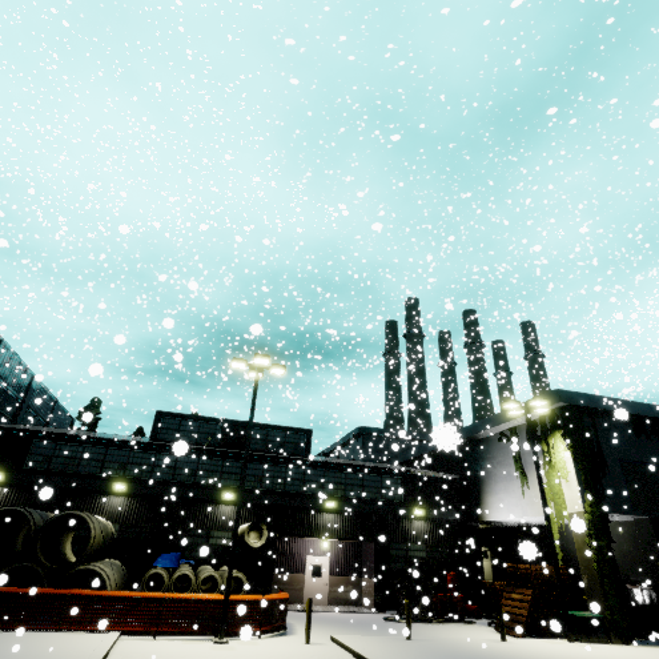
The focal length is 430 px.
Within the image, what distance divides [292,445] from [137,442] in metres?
10.4

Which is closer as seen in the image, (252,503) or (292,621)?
(292,621)

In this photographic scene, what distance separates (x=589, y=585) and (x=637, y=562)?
4807 mm

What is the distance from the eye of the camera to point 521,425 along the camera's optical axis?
26.3 meters

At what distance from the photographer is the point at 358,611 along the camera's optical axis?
966 inches

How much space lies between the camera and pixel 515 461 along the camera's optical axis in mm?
26200

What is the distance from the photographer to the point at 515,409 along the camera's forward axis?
2316cm

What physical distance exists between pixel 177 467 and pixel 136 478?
222 cm

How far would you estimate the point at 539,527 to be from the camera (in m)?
29.1

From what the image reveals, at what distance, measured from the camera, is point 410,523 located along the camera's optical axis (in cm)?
2781

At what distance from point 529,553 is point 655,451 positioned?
2618 cm

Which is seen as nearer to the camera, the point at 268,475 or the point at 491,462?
the point at 268,475

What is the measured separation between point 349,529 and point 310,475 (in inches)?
150

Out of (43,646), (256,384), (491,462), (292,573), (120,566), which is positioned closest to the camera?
(43,646)

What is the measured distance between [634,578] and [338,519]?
15.4m

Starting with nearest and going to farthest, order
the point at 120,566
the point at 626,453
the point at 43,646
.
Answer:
1. the point at 43,646
2. the point at 120,566
3. the point at 626,453

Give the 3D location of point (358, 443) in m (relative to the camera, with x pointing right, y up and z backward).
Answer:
(3.55, -13.84, -53.05)

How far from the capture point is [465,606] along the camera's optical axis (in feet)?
85.3

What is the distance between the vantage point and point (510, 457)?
26.8 m

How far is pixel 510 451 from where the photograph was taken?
26.9 metres

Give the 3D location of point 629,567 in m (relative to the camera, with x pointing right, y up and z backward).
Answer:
(15.42, -12.21, -23.03)

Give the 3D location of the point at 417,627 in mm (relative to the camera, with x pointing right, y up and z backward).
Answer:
(4078, -13812, -20841)

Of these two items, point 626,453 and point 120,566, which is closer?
point 120,566
